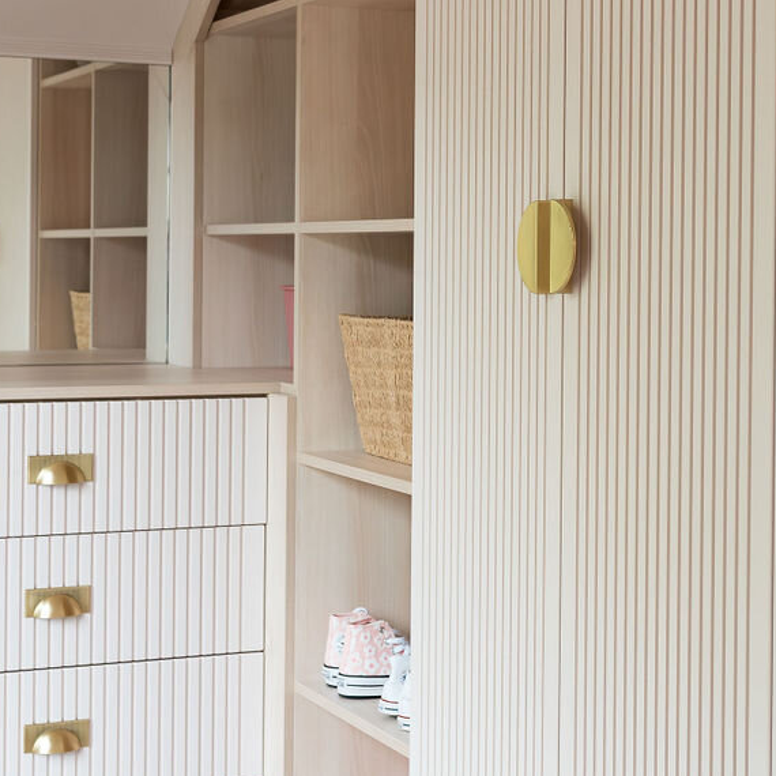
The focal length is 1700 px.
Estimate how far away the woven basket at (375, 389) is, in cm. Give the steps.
Opposite edges: (376, 317), (375, 457)
True span parallel to the image plane ≈ 19.7 cm
Span in the image = √((376 - 375)² + (457 - 317)²) = 140 px
Distance = focal length × true span / span in the image = 1700 × 19.7 / 140 = 239.2 cm
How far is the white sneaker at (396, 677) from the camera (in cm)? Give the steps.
Opposite edges: (398, 636), (396, 720)
True span parallel to the image plane ≈ 11.8 cm
Span in the image = √((398 - 396)² + (720 - 636)²) = 84 px
Distance = focal length × true span / span in the image = 1700 × 11.8 / 84 = 238.8 cm
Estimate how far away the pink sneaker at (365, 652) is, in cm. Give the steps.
Opposite edges: (369, 616), (357, 698)
True span parallel to the image plane ≈ 11.9 cm
Span in the image = √((369 - 357)² + (698 - 616)²) = 83 px
Distance = focal length × true span / span in the image = 1700 × 11.9 / 83 = 243.7 cm
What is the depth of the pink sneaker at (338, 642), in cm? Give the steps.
Opposite edges: (361, 607), (327, 686)
True span parallel to the image plane ≈ 12.6 cm
Span in the image = √((361 - 327)² + (686 - 607)²) = 86 px
Distance = focal length × true span / span in the image = 1700 × 12.6 / 86 = 249.1 cm
